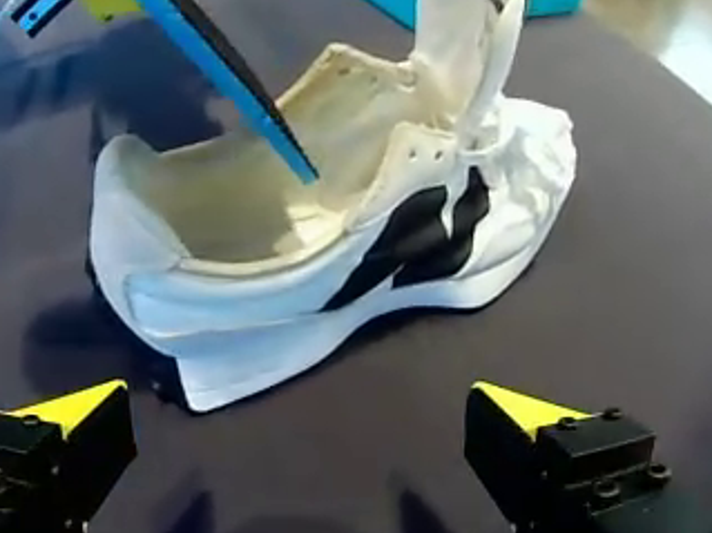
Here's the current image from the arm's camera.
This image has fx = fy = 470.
[request] Find the distance between the spot at pixel column 677, row 429 and the camera. (in millimeters)
[reply] 220
[request] Along the viewing direction, how far away is the spot at pixel column 255, row 351, in millimeters?
[reply] 202
[request] Now determine: the spot at pixel column 530, row 166 or the spot at pixel column 422, row 43, which is farther from the camera?
[reply] spot at pixel column 530, row 166
[request] Order the spot at pixel column 39, row 257 and the spot at pixel column 201, row 422 by distance to the camera: which is closest?
[reply] spot at pixel column 201, row 422
